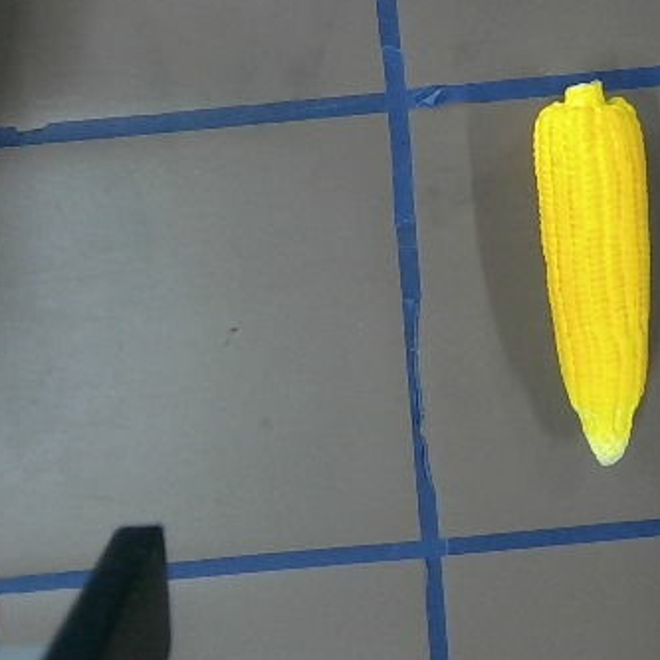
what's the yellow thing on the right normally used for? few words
Eating, or as play food if it's a replica.
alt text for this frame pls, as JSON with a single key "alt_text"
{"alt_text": "A yellow corn cob on a gray-brown surface marked with blue tape lines, with a dark gripper finger at the lower left."}
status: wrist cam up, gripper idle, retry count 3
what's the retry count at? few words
3 retries
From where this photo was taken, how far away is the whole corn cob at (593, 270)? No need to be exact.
The depth is 17in.
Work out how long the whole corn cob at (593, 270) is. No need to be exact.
close to 7in
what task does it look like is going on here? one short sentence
The gripper seems to be getting ready to pick up the corn cob.
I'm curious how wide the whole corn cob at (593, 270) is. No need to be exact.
That'd be about 2in.
